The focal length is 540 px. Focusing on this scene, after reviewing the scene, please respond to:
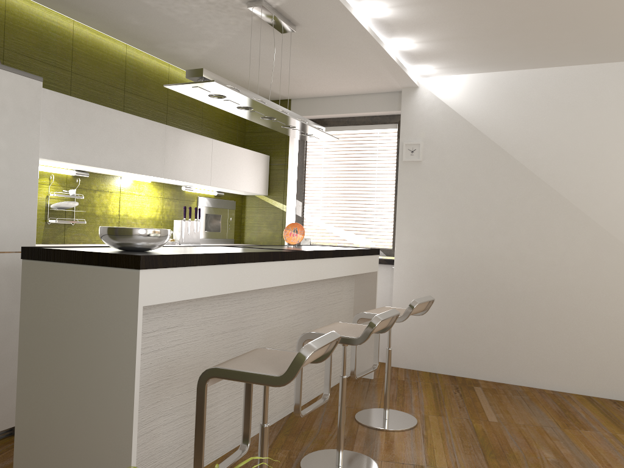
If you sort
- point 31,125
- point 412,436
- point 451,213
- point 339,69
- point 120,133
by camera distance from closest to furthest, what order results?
1. point 31,125
2. point 412,436
3. point 120,133
4. point 339,69
5. point 451,213

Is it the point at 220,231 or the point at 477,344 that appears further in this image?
the point at 220,231

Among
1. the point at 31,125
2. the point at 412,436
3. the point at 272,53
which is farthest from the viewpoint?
the point at 272,53

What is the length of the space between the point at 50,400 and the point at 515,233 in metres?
3.86

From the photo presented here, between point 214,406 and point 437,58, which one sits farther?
point 437,58

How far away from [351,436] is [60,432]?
69.3 inches

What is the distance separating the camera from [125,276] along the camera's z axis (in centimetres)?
207

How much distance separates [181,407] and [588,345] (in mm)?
3458

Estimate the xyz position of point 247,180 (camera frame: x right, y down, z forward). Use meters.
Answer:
(-0.66, -0.55, 5.48)

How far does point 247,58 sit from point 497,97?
2.22 metres

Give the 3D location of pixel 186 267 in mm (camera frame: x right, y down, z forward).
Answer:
(-532, 141, 2296)

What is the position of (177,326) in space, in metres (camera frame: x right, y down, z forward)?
(-0.64, 0.44, 2.57)

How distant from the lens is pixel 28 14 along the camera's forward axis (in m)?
3.57

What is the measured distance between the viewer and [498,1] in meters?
3.40

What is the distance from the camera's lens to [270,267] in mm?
2957

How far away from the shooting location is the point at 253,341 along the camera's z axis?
323 centimetres

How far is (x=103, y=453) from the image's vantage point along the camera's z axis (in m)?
2.10

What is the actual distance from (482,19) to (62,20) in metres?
2.92

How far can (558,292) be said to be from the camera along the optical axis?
180 inches

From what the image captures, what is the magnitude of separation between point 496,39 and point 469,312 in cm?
232

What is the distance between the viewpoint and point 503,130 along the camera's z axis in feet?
15.7

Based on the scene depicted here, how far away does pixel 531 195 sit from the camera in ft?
15.3

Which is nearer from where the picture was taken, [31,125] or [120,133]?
[31,125]
